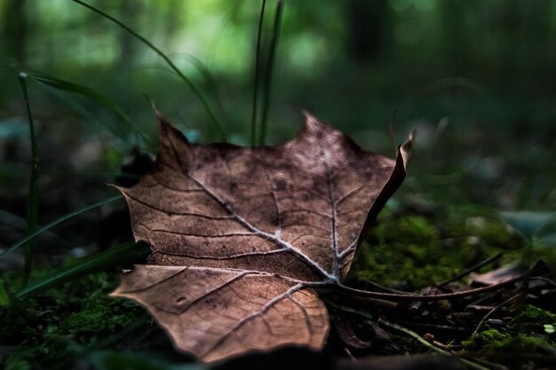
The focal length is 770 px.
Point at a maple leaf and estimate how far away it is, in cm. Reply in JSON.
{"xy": [250, 235], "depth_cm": 27.7}
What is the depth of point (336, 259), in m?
0.269
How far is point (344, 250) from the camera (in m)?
0.273
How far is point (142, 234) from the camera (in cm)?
26.8
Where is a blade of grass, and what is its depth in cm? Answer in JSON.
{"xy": [32, 186], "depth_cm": 27.8}
